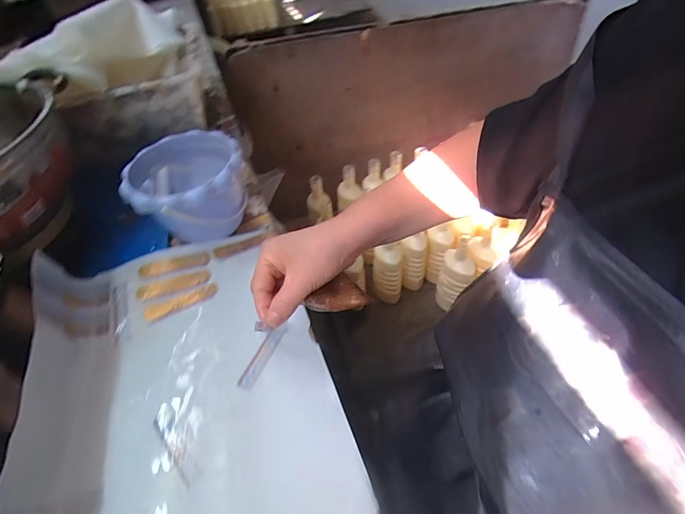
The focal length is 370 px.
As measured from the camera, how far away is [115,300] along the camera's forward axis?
49.2 centimetres

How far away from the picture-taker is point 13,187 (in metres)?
0.400

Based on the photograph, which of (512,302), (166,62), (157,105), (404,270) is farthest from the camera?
(404,270)

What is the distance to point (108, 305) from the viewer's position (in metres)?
0.489

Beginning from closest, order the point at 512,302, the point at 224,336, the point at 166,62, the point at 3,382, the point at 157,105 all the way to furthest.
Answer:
1. the point at 512,302
2. the point at 3,382
3. the point at 224,336
4. the point at 157,105
5. the point at 166,62

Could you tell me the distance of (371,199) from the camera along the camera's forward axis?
0.377m

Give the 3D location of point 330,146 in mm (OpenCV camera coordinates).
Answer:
(-47, -424, 1438)

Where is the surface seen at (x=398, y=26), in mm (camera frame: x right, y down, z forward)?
(190, -775, 1258)

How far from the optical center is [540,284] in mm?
220

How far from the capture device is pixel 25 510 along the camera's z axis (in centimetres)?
31.6

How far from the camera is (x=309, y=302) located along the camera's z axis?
35.5cm

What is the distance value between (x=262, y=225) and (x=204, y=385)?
0.824 ft

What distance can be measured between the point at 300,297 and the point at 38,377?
32.1 centimetres

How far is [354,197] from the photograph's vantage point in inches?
46.82

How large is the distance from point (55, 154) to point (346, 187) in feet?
2.634

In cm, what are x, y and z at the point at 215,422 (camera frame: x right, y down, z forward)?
(-13.0, 17.0, 38.3)

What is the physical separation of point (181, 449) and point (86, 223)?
1.128ft

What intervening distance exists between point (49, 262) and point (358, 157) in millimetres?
1216

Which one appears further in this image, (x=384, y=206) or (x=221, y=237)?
(x=221, y=237)

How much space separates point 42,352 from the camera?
16.60 inches

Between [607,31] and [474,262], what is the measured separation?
0.724 meters

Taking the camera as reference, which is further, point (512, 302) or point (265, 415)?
point (265, 415)

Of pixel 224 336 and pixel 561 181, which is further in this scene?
pixel 224 336
